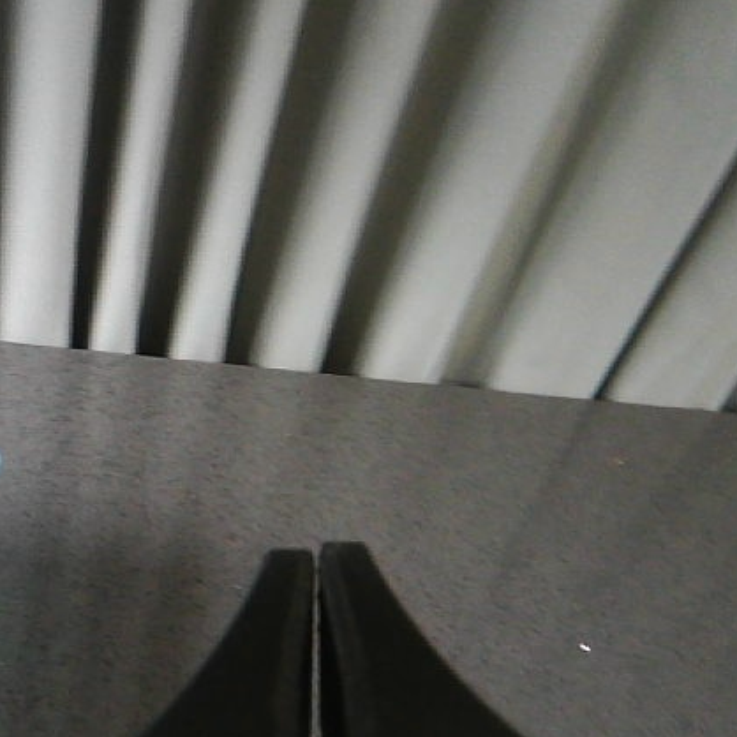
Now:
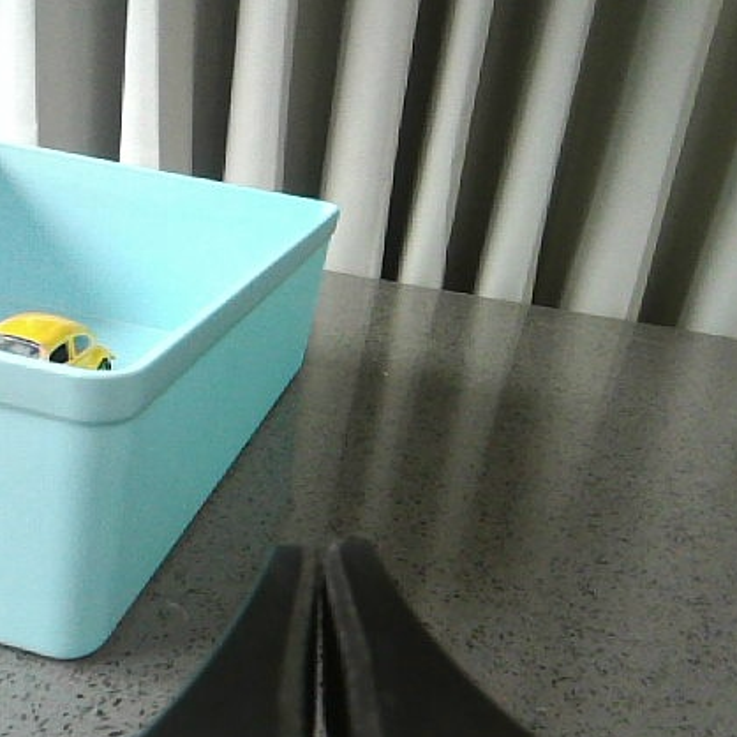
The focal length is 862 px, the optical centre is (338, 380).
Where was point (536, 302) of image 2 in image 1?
[228, 360]
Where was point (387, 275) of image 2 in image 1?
[77, 339]
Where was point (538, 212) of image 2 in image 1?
[226, 290]
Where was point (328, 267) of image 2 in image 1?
[12, 338]
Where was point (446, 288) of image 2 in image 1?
[138, 352]
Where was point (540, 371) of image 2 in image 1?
[225, 503]
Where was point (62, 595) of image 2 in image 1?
out of view
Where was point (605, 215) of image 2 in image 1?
[289, 291]
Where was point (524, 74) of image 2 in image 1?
[204, 162]
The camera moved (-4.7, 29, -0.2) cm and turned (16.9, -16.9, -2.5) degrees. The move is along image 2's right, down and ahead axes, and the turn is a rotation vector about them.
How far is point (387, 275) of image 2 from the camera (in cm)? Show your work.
Match in image 1: (77, 339)
Lens distortion: small
Corrected for the turn = (77, 339) rotated by (-16.9, 16.9, 2.5) degrees = (333, 590)
Shift in y = 590 - 275 = 315 px
Pixels from centre = 590 - 380 = 210 px
Depth = (focal length × move down - pixels from centre × move ahead) / shift = (862 × 29 - 210 × (-0.2)) / 315 = (24998 - (-42)) / 315 = 25040 / 315 = 79.5 cm
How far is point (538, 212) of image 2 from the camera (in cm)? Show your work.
Match in image 1: (226, 290)
Lens distortion: small
Corrected for the turn = (226, 290) rotated by (-16.9, 16.9, 2.5) degrees = (483, 549)
Shift in y = 549 - 212 = 337 px
Pixels from centre = 549 - 380 = 169 px
Depth = (focal length × move down - pixels from centre × move ahead) / shift = (862 × 29 - 169 × (-0.2)) / 337 = (24998 - (-33.8)) / 337 = 25031.8 / 337 = 74.3 cm
